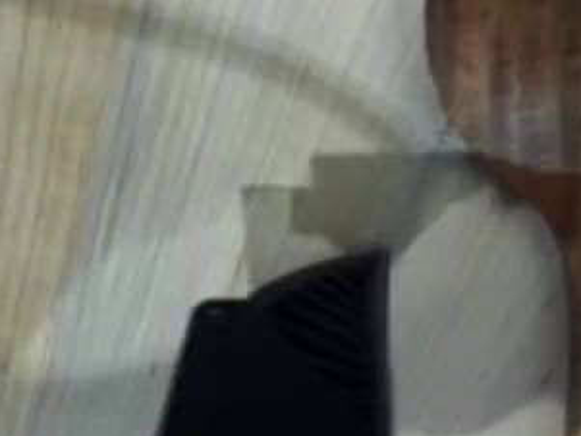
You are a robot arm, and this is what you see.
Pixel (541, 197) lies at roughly 7.6 inches from the camera.
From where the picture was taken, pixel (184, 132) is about 7.4 inches away.
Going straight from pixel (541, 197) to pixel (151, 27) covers 4.4 inches.
